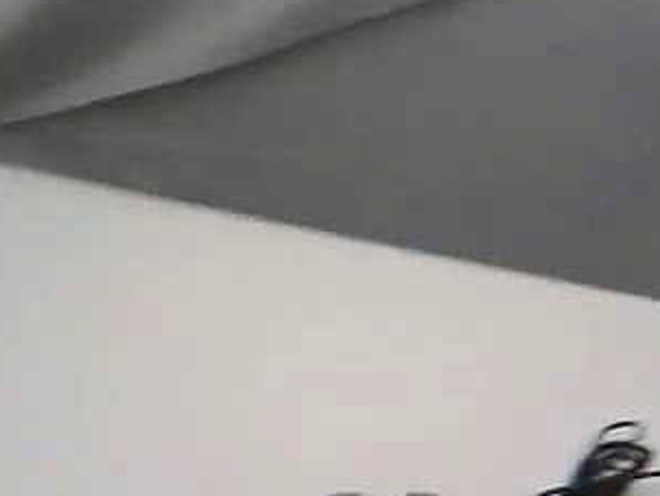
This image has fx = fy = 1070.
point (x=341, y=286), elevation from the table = 0.0 centimeters
